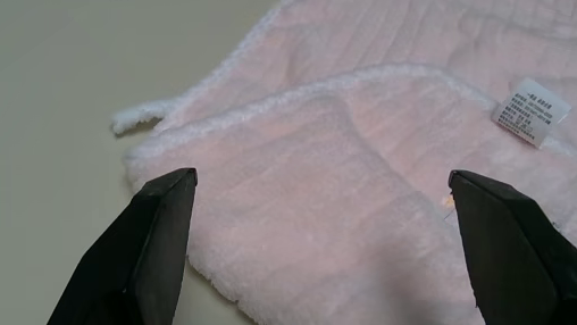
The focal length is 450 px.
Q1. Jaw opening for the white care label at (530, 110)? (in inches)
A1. 1

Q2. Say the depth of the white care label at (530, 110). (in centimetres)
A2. 23

